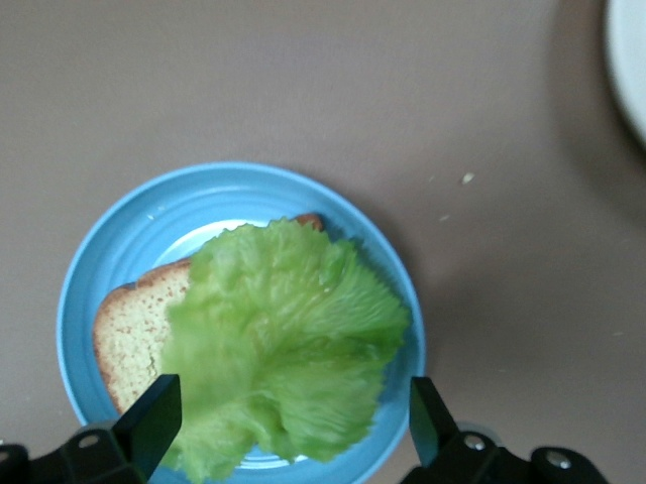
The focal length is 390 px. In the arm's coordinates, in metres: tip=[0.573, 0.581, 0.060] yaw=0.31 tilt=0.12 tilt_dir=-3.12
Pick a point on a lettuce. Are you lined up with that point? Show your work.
Lettuce: pixel (284, 334)
Spot straight below the gripper: (306, 368)
Error right in the picture ≈ -0.010 m
Error up in the picture ≈ 0.016 m
Picture right, in the arm's axes = (cos(yaw), sin(yaw)) = (cos(0.31), sin(0.31)) = (0.952, 0.305)
Picture up, in the arm's axes = (-sin(yaw), cos(yaw)) = (-0.305, 0.952)
Move = error right × picture right + error up × picture up = -0.010 × (0.952, 0.305) + 0.016 × (-0.305, 0.952) = (-0.014, 0.012) m
Goal = tip + move = (0.573, 0.581) + (-0.014, 0.012) = (0.559, 0.593) m
Distance to move = √((-0.014)² + 0.012²) = 0.018 m
Lined up (within 0.02 m)? 0.018 < 0.02, so yes
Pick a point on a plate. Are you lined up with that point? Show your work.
Plate: pixel (106, 247)
Spot straight below the gripper: (306, 368)
Error right in the picture ≈ -0.115 m
Error up in the picture ≈ 0.055 m
Picture right, in the arm's axes = (cos(yaw), sin(yaw)) = (cos(0.31), sin(0.31)) = (0.952, 0.305)
Picture up, in the arm's axes = (-sin(yaw), cos(yaw)) = (-0.305, 0.952)
Move = error right × picture right + error up × picture up = -0.115 × (0.952, 0.305) + 0.055 × (-0.305, 0.952) = (-0.126, 0.017) m
Goal = tip + move = (0.573, 0.581) + (-0.126, 0.017) = (0.447, 0.598) m
Distance to move = √((-0.126)² + 0.017²) = 0.127 m
Lined up (within 0.02 m)? 0.127 ≥ 0.02, so no
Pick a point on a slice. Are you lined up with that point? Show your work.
Slice: pixel (134, 325)
Spot straight below the gripper: (306, 368)
Error right in the picture ≈ -0.097 m
Error up in the picture ≈ 0.013 m
Picture right, in the arm's axes = (cos(yaw), sin(yaw)) = (cos(0.31), sin(0.31)) = (0.952, 0.305)
Picture up, in the arm's axes = (-sin(yaw), cos(yaw)) = (-0.305, 0.952)
Move = error right × picture right + error up × picture up = -0.097 × (0.952, 0.305) + 0.013 × (-0.305, 0.952) = (-0.096, -0.017) m
Goal = tip + move = (0.573, 0.581) + (-0.096, -0.017) = (0.477, 0.564) m
Distance to move = √((-0.096)² + (-0.017)²) = 0.097 m
Lined up (within 0.02 m)? 0.097 ≥ 0.02, so no
